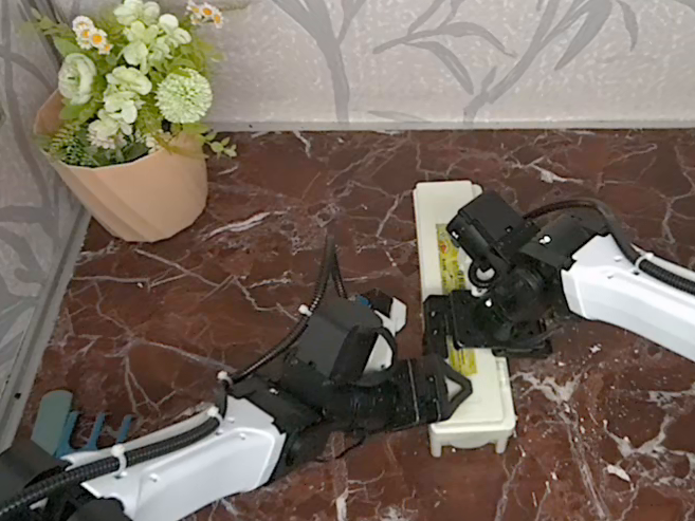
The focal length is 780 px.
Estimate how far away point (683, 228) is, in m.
1.111
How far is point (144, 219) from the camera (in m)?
1.031
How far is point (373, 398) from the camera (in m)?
0.757
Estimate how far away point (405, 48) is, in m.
1.166
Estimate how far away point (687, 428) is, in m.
0.920
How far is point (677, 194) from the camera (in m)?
1.154
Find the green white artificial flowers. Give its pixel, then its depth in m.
(132, 86), 0.880 m
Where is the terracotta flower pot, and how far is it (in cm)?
(161, 193), 97.0 cm
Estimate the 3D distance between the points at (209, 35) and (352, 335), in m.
0.623
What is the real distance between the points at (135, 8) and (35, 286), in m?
0.453
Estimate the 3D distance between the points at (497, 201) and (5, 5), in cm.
72.7
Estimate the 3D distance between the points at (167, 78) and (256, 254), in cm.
29.4
